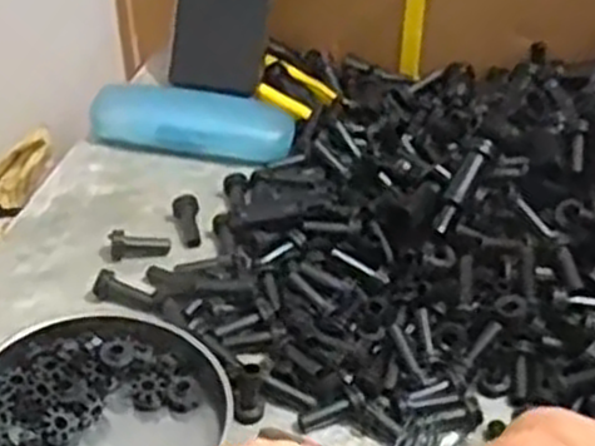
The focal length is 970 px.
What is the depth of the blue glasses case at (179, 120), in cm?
71.6
